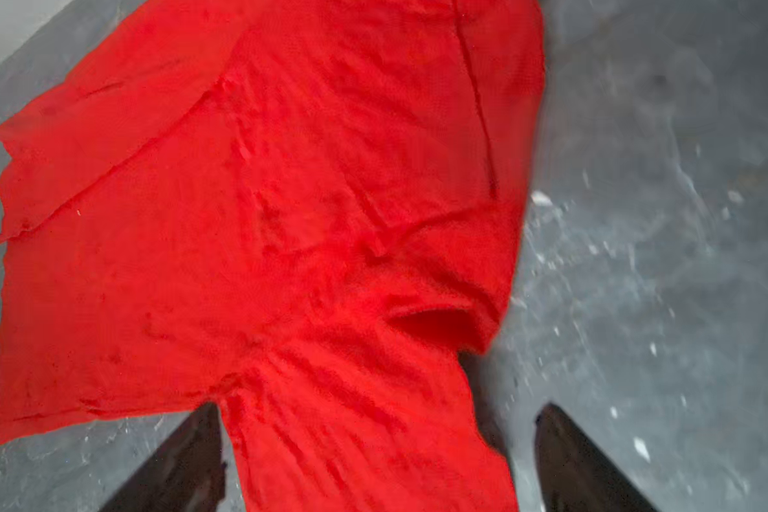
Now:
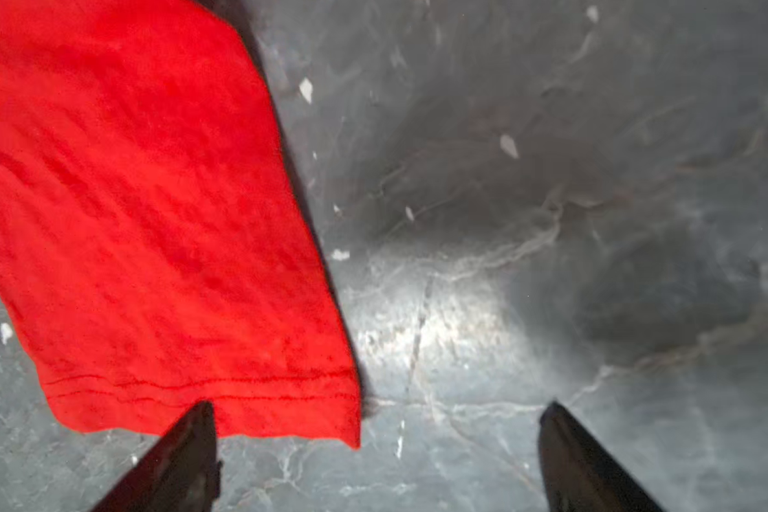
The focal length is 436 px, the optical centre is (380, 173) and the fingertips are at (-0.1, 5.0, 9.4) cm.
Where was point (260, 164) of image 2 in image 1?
out of view
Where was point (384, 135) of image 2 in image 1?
out of view
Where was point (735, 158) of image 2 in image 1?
out of view
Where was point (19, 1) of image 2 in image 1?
[342, 356]
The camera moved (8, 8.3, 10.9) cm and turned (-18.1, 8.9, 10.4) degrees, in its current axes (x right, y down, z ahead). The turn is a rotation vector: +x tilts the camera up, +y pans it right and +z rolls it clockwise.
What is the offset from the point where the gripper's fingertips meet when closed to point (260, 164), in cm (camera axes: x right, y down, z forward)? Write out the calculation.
Match in image 1: out of view, so can't triangulate
Depth by eye ≈ 13.6 cm
Right of the camera = (x − centre x) × depth / focal length = (260 − 380) × 13.6 / 436 = -3.7 cm
Down from the camera = (y − centre y) × depth / focal length = (164 − 173) × 13.6 / 436 = -0.3 cm
Offset = (right, down, depth) − fingertips = (-3.7, -0.3, 13.6) − (-0.1, 5.0, 9.4) = (-3.6, -5.3, 4.2) cm
Would closing now pinch that exact spot? no
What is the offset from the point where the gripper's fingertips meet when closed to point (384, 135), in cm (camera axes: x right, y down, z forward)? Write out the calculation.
Match in image 1: out of view, so can't triangulate
Depth by eye ≈ 12.1 cm
Right of the camera = (x − centre x) × depth / focal length = (384 − 380) × 12.1 / 436 = 0.1 cm
Down from the camera = (y − centre y) × depth / focal length = (135 − 173) × 12.1 / 436 = -1.1 cm
Offset = (right, down, depth) − fingertips = (0.1, -1.1, 12.1) − (-0.1, 5.0, 9.4) = (0.2, -6.1, 2.7) cm
Would closing now pinch that exact spot? no
